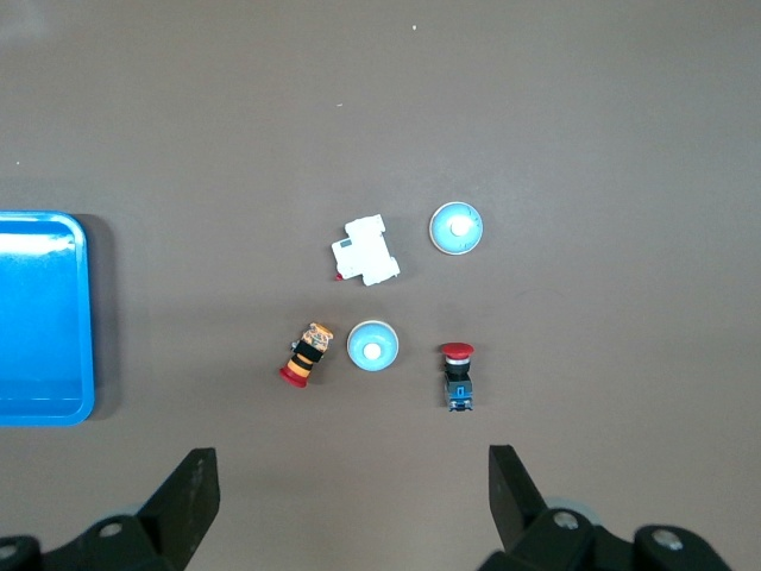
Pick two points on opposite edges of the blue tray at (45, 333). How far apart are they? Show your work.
True span ≈ 26.3 cm
Edges: (46, 212), (46, 425)
Span in pixels = 425 - 212 = 213 px
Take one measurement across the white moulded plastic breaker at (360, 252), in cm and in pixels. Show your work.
True span ≈ 7.5 cm
Edges: (350, 223), (371, 283)
Span in pixels = √((371 - 350)² + (283 - 223)²) = 64 px
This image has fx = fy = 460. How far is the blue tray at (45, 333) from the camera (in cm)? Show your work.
Depth = focal length · true span / span in pixels = 460 · 26.3 / 213 = 56.8 cm
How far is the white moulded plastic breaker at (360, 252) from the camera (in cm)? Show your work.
Depth = focal length · true span / span in pixels = 460 · 7.5 / 64 = 53.9 cm
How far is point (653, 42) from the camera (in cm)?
54.9
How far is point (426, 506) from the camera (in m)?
0.607
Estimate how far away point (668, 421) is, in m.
0.594
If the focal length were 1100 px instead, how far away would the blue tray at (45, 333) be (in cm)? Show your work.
Depth = focal length · true span / span in pixels = 1100 · 26.3 / 213 = 135.8 cm
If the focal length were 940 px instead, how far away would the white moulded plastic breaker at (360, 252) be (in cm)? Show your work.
Depth = focal length · true span / span in pixels = 940 · 7.5 / 64 = 110.2 cm
